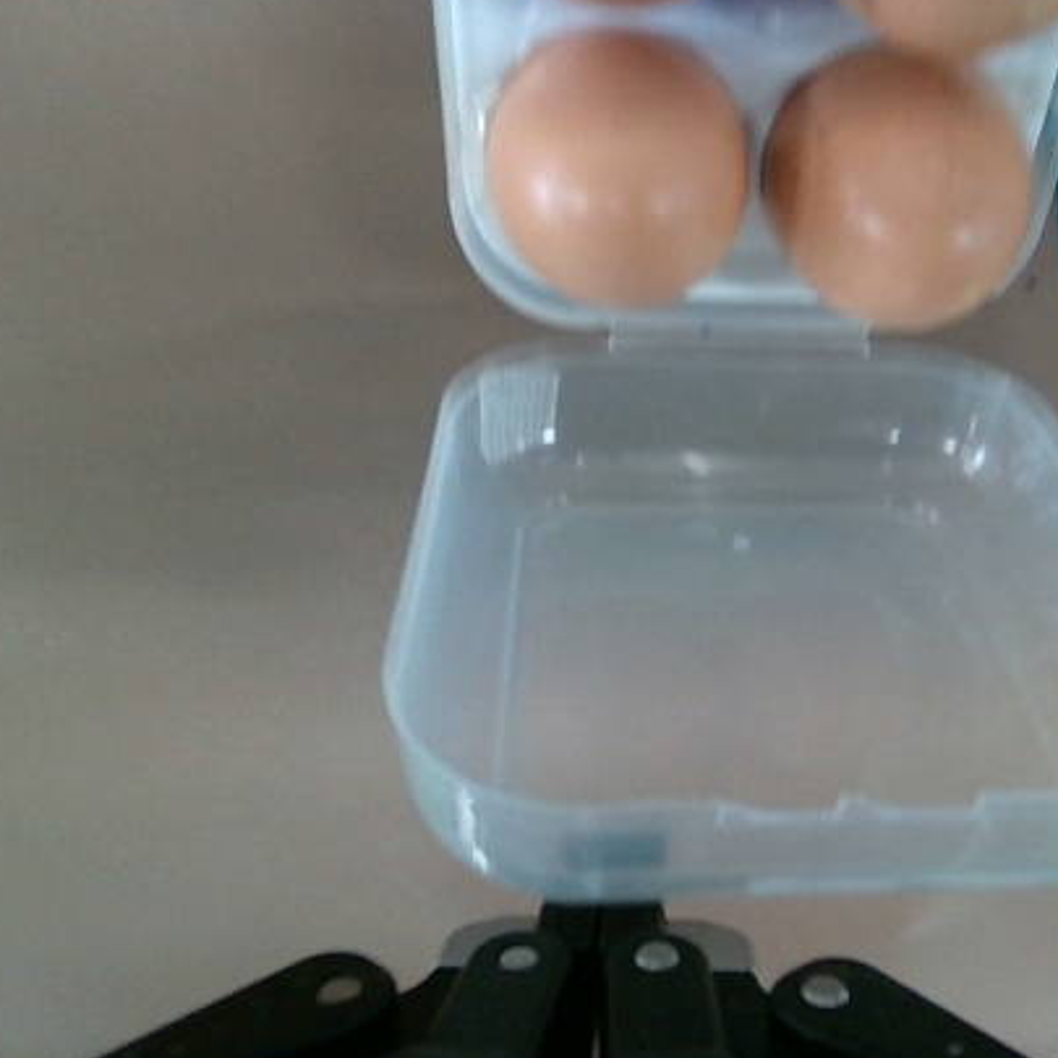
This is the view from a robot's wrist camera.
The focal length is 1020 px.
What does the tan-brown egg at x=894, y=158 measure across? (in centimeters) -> 4.2 centimeters.
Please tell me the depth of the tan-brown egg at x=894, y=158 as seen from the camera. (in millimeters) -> 161 millimeters.
